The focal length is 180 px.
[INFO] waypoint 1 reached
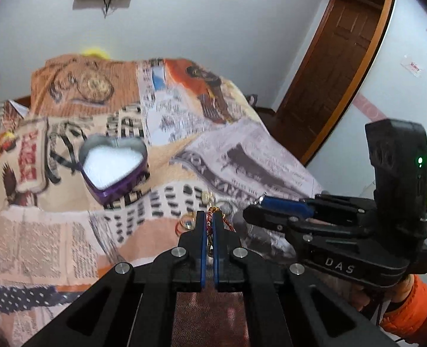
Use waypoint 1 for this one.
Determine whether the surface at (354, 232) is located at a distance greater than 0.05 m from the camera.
yes
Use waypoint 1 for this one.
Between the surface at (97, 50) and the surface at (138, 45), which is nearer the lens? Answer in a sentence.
The nearer one is the surface at (97, 50).
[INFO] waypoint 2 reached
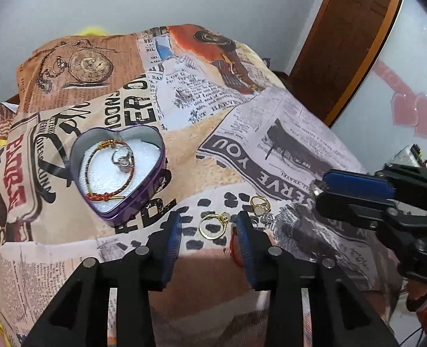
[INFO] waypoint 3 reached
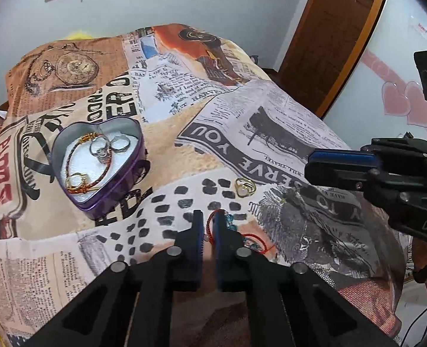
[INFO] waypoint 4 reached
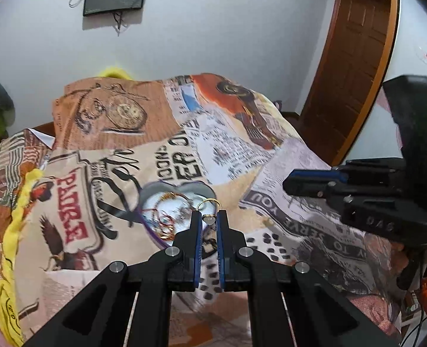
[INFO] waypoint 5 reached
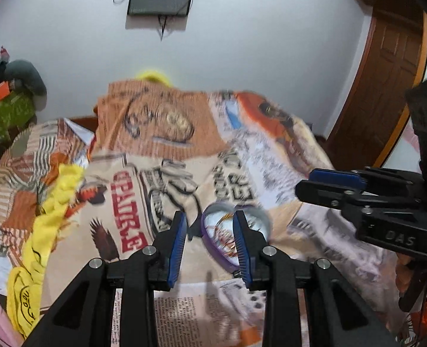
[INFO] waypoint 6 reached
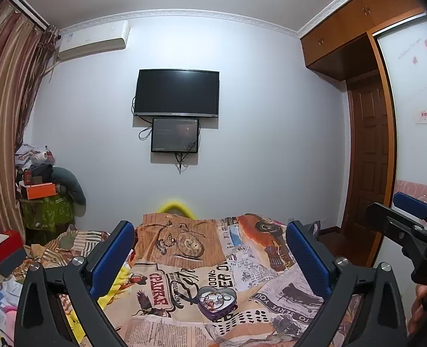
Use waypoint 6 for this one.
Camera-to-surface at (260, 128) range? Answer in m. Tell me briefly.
1.663 m, roughly.
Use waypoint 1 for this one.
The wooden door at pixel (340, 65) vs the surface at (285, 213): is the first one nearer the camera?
no
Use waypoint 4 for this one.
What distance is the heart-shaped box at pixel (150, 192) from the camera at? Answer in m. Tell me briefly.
About 0.228 m from the camera.
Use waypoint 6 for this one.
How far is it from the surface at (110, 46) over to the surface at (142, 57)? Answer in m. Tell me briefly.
Estimated: 0.398 m.
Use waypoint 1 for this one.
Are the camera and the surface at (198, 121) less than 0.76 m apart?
yes
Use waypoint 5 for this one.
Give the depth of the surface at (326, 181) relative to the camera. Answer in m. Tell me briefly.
0.149 m or so.
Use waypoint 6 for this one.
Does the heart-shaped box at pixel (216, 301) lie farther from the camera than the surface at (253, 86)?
no
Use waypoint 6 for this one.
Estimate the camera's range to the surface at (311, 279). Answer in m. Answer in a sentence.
It's roughly 0.078 m from the lens.
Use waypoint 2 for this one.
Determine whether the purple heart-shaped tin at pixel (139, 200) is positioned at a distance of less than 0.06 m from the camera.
no
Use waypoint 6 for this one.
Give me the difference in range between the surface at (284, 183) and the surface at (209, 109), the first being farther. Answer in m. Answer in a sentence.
Depth difference is 0.279 m.
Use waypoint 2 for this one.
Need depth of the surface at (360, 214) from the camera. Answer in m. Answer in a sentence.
It's about 0.073 m away.
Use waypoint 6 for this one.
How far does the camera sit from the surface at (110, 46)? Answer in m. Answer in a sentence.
I'd say 1.276 m.
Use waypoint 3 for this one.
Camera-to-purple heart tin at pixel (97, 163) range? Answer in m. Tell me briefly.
0.142 m from the camera.
